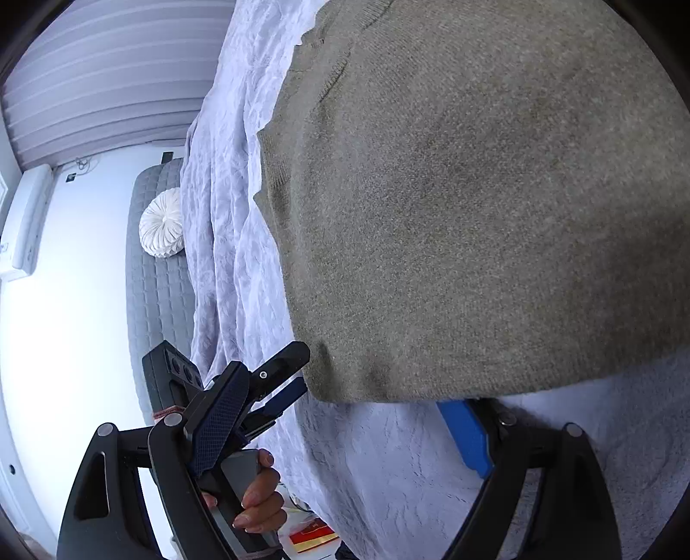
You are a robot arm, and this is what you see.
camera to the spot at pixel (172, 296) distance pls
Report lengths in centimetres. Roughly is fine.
Looks like 112 cm.

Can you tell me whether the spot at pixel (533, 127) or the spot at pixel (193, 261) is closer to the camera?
The spot at pixel (533, 127) is nearer the lens.

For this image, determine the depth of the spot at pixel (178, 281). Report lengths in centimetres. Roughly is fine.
It's 114 cm away.

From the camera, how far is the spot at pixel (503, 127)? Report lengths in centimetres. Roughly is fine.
Maybe 6 cm.

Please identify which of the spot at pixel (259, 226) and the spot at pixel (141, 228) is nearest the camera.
The spot at pixel (259, 226) is closer.

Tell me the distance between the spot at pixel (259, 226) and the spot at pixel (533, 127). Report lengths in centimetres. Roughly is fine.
That's roughly 35 cm.

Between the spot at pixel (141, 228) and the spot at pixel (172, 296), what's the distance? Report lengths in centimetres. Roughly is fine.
40 cm

